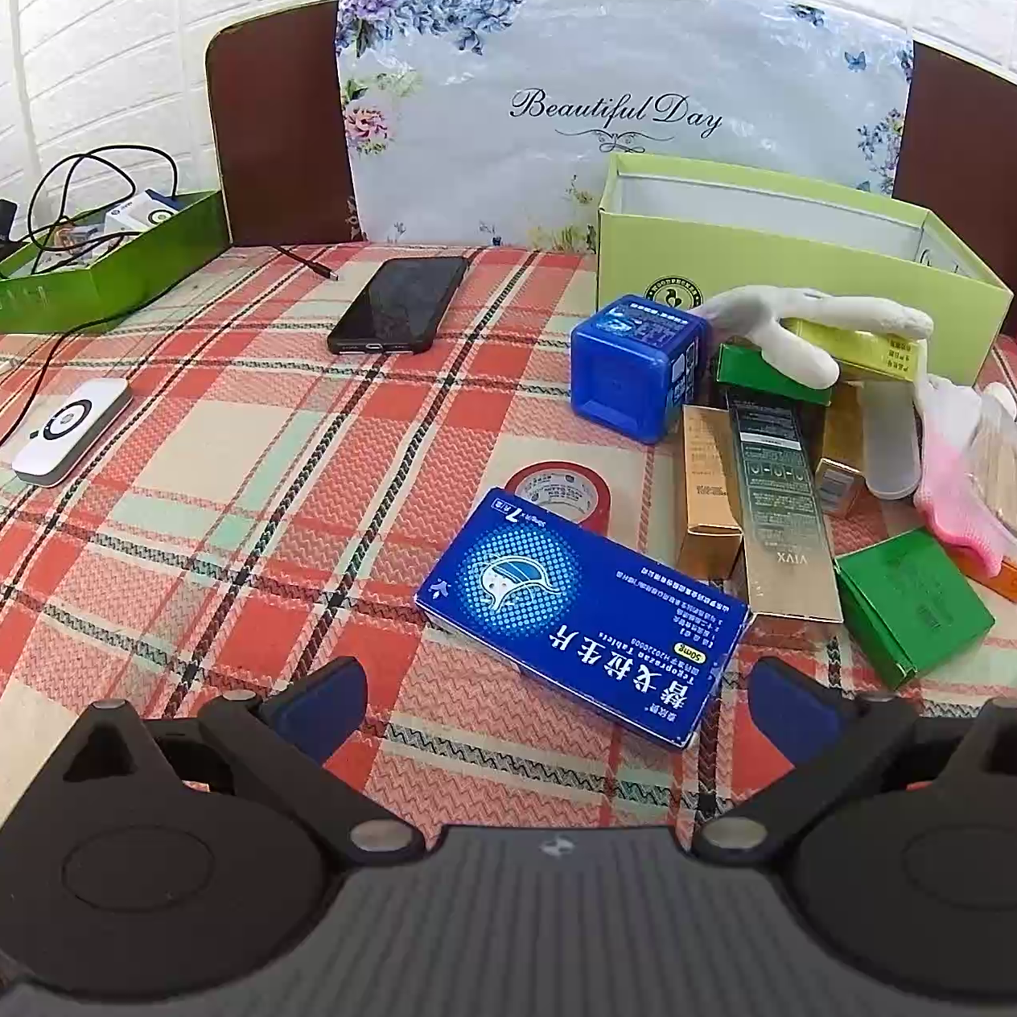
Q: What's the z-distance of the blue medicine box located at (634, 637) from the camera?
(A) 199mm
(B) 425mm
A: A
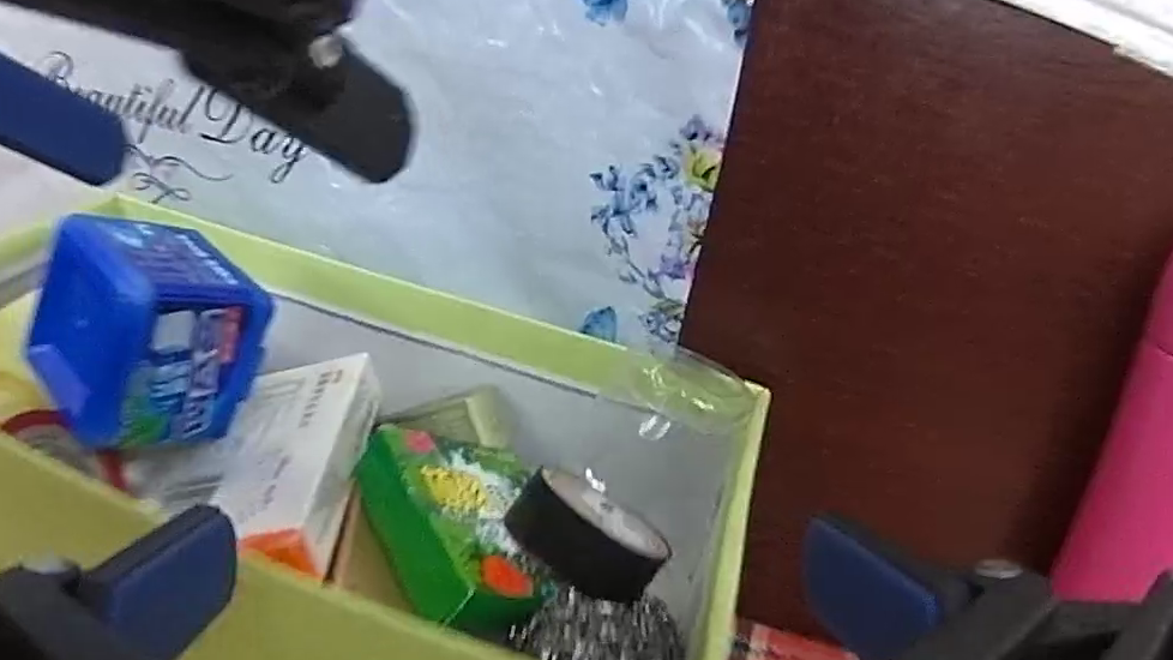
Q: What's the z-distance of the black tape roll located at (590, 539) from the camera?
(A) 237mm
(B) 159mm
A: A
